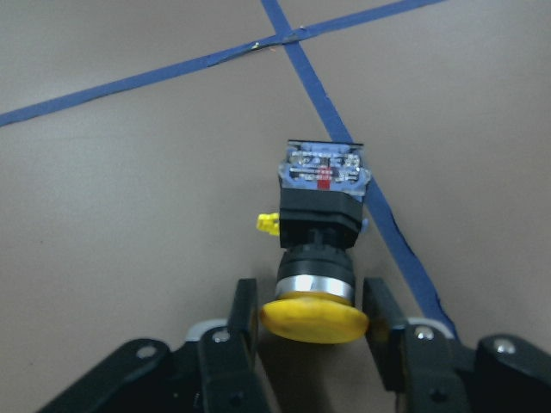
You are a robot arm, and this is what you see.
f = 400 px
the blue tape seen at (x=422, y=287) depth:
17 cm
